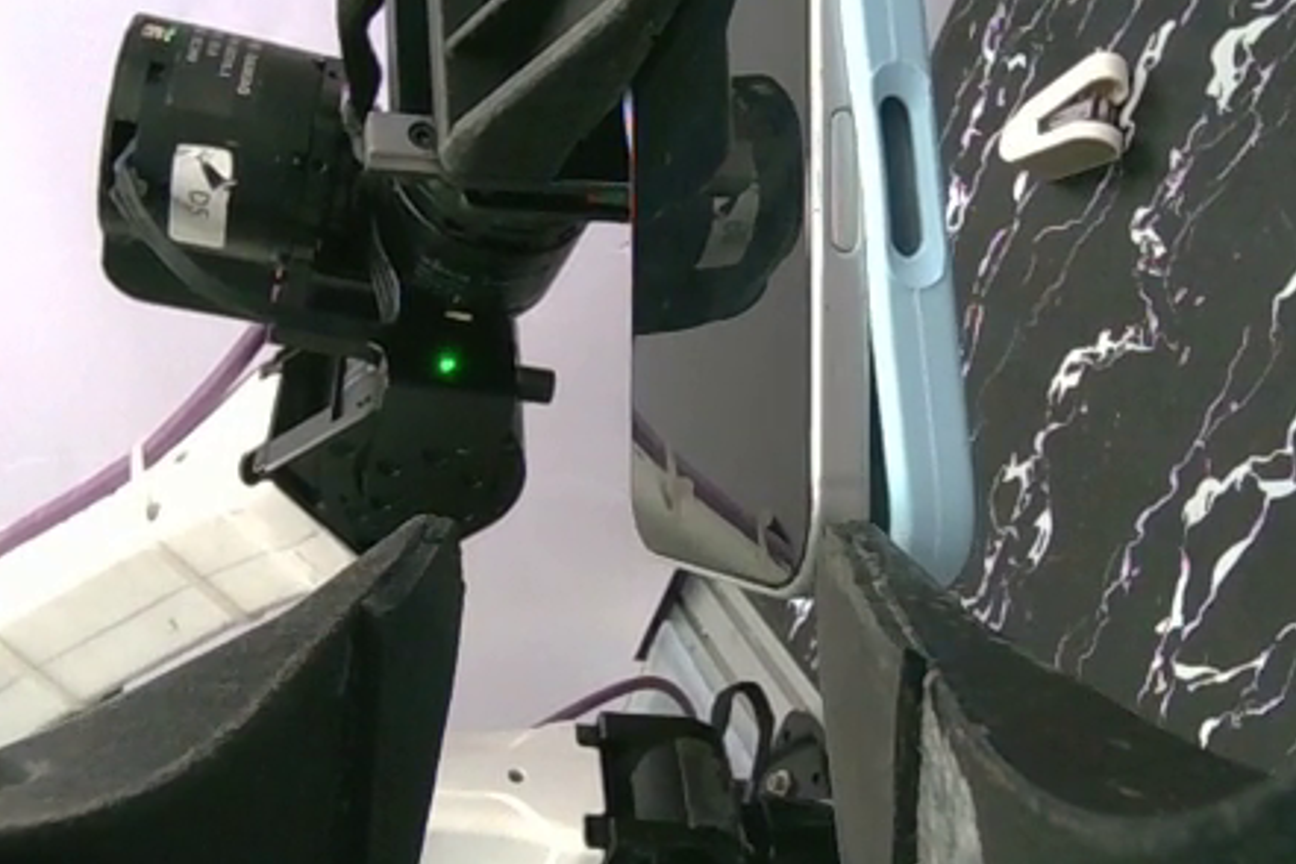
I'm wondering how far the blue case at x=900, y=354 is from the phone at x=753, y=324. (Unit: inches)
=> Roughly 1.0 in.
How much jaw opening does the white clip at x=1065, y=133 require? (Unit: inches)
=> Roughly 2.4 in.
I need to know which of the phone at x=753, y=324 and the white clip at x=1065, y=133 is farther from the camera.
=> The white clip.
